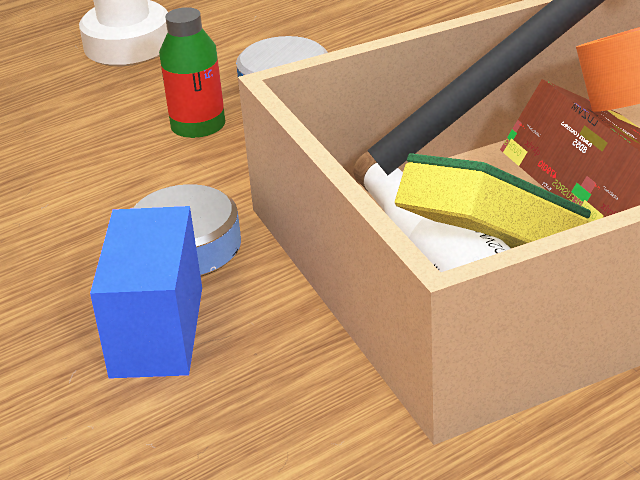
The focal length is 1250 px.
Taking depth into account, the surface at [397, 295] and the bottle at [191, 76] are 38.8 cm apart.
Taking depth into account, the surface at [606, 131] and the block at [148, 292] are 33.5 cm apart.
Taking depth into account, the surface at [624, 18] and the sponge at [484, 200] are 33.6 cm apart.
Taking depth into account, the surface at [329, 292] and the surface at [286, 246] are 7.9 cm apart.
